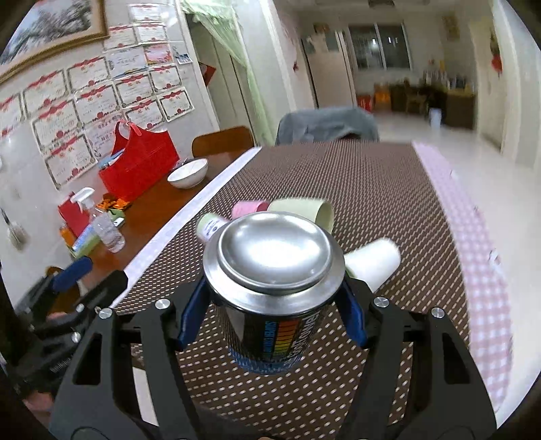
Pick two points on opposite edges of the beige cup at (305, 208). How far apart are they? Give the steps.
Real size ≈ 10.4 cm
Opposite edges: (278, 199), (333, 218)
Apparent size = sqrt((333 - 278)^2 + (218 - 199)^2) = 58 px
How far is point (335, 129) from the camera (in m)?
0.92
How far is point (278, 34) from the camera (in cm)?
176.4
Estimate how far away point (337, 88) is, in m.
3.12
